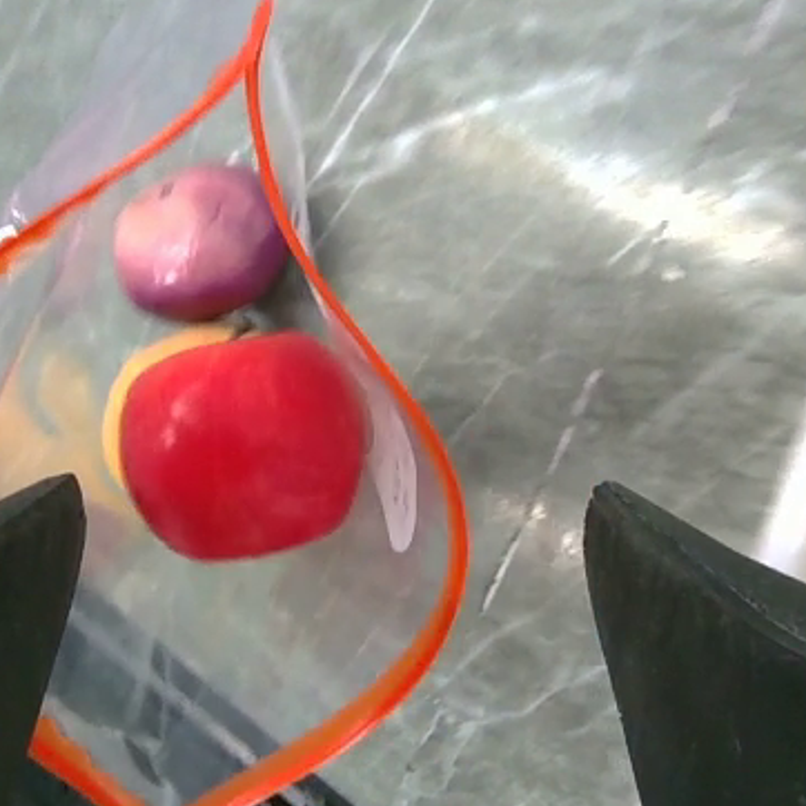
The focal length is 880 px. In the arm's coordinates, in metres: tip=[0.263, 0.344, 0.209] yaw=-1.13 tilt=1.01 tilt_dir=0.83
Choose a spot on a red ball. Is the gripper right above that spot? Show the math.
Red ball: at (243, 439)
Where the gripper would land: (631, 455)
Offset right in the image ≈ -0.076 m
Offset up in the image ≈ 0.007 m
Image right, in the arm's axes = (cos(yaw), sin(yaw)) = (cos(-1.13), sin(-1.13)) = (0.427, -0.904)
Image up, in the arm's axes = (-sin(yaw), cos(yaw)) = (0.904, 0.427)
Move = offset right × image right + offset up × image up = -0.076 × (0.427, -0.904) + 0.007 × (0.904, 0.427) = (-0.026, 0.072) m
Goal = tip + move = (0.263, 0.344) + (-0.026, 0.072) = (0.237, 0.416) m
Length of the move = √((-0.026)² + 0.072²) = 0.077 m
Lined up (within 0.02 m)? 0.077 ≥ 0.02, so no
